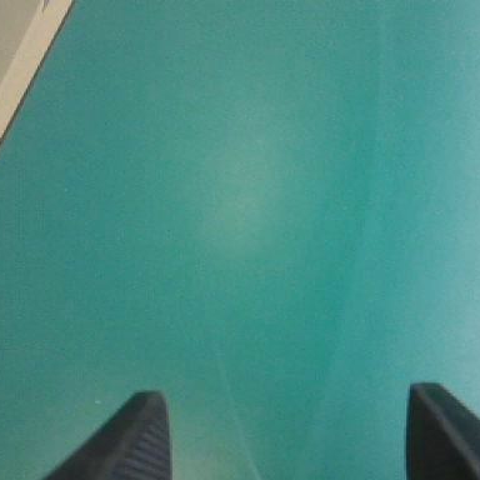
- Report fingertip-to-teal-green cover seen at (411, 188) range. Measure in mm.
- 170 millimeters.
